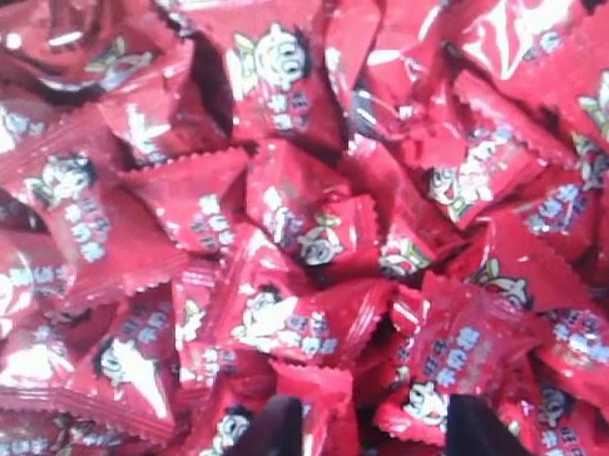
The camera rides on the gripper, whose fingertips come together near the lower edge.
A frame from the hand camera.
Relative to the end effector, the red candies seen at (x=318, y=239) falls on the left.
The gripper's vertical error to the red candies seen at (x=318, y=239), expressed in its own frame, is 0.03 metres up.
The gripper's remaining advance to be level with the red candies seen at (x=318, y=239) is 0.04 metres.
